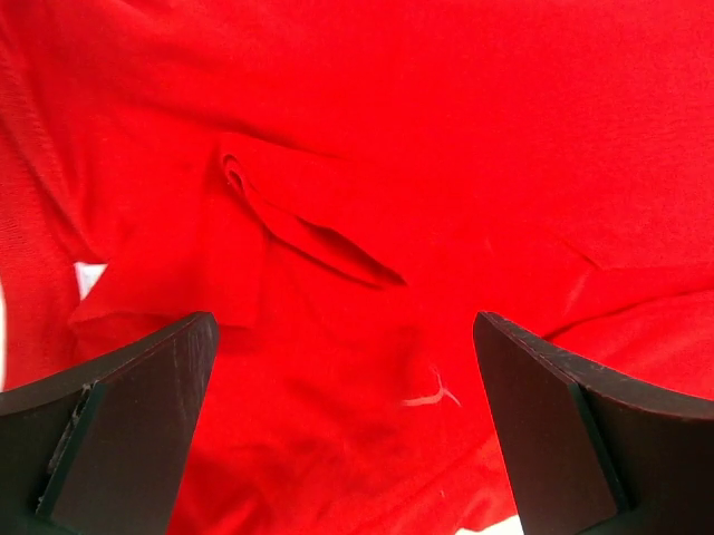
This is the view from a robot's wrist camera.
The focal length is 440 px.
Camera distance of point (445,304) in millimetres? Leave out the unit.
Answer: 187
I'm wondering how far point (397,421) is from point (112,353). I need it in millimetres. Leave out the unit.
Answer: 122
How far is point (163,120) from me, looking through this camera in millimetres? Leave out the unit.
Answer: 161
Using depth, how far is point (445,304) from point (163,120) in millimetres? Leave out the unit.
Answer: 133
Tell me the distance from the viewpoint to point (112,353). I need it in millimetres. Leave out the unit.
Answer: 104
